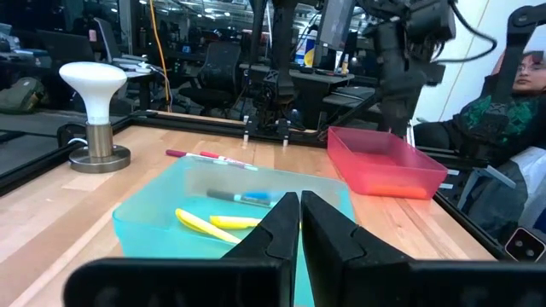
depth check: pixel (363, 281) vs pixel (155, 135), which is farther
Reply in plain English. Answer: It's pixel (155, 135).
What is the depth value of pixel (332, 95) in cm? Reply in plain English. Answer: 128.7 centimeters or so.
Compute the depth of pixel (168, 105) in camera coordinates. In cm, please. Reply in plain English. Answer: The camera is 239.7 centimeters from pixel (168, 105).
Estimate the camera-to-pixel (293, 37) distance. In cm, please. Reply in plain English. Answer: Pixel (293, 37) sits about 71.1 centimeters away.
